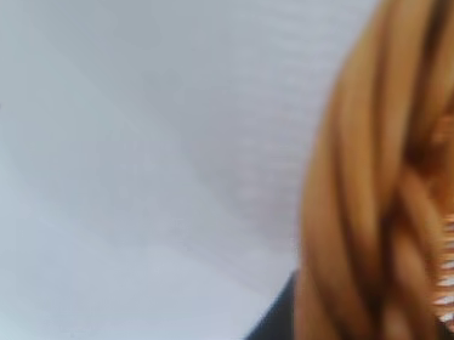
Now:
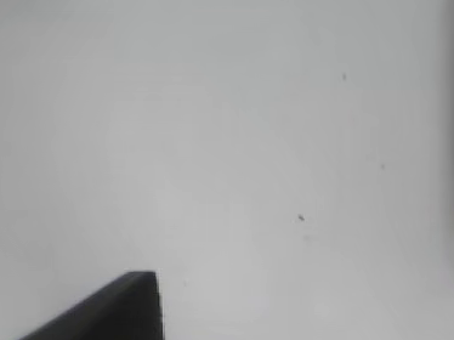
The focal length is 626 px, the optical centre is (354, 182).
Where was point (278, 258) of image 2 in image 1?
out of view
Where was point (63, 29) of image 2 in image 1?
out of view
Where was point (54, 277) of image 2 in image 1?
out of view
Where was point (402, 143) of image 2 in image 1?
[22, 97]
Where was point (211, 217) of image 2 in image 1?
out of view
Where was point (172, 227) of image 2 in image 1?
out of view
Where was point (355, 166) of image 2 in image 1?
out of view
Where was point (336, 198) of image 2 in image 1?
out of view
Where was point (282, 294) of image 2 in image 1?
out of view
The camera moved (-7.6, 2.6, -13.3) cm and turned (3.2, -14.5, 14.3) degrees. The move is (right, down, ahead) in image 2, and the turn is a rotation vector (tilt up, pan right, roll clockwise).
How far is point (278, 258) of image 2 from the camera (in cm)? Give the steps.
Same point in image 1: out of view, so can't triangulate
Estimated depth ≈ 34.3 cm
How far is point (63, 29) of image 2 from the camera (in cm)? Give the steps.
Same point in image 1: out of view, so can't triangulate
Estimated depth ≈ 31.6 cm
